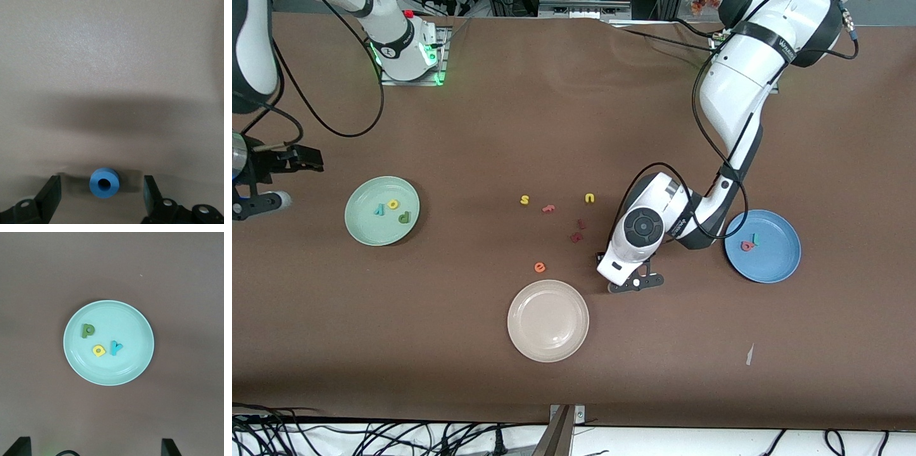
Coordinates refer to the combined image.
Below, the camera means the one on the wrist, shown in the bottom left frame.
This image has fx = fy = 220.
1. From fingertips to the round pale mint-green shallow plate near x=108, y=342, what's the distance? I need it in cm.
Around 35 cm
